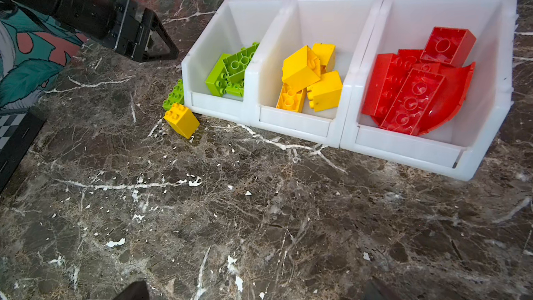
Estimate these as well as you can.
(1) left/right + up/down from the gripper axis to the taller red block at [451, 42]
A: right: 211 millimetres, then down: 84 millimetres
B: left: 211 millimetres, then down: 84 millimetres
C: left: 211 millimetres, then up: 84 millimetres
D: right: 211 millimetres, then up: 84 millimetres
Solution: D
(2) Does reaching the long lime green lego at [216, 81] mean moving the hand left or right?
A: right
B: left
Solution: B
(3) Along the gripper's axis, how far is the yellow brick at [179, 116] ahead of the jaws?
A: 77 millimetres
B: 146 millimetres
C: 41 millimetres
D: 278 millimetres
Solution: D
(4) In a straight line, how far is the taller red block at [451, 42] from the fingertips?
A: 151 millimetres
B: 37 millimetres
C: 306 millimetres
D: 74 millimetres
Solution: C
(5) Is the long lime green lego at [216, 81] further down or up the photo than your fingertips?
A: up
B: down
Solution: A
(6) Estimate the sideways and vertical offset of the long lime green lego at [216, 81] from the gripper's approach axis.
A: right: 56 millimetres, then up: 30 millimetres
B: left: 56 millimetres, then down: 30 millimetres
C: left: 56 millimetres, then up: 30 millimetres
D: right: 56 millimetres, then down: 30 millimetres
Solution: C
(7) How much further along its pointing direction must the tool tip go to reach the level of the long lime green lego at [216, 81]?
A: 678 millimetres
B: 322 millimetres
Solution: B
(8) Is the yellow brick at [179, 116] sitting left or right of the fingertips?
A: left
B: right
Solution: A
